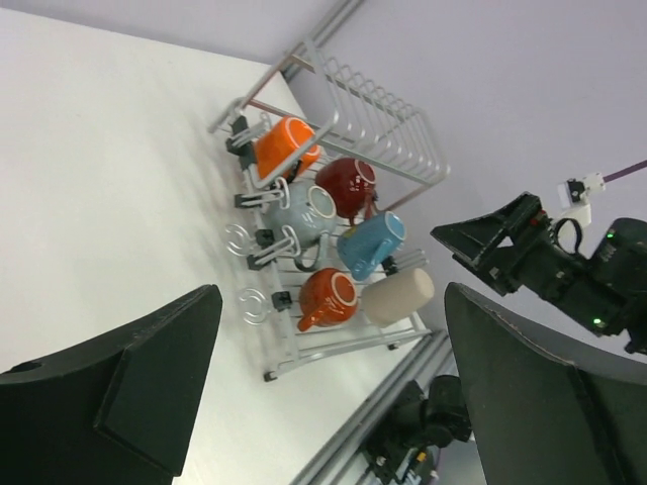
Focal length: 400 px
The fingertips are 35 cm off the table.
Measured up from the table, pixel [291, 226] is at 11 cm.
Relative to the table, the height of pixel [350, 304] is 11 cm.
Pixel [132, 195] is 0 cm above the table.
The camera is 44 cm above the table.
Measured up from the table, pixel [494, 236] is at 32 cm.
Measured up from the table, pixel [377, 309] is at 7 cm.
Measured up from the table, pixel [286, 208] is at 11 cm.
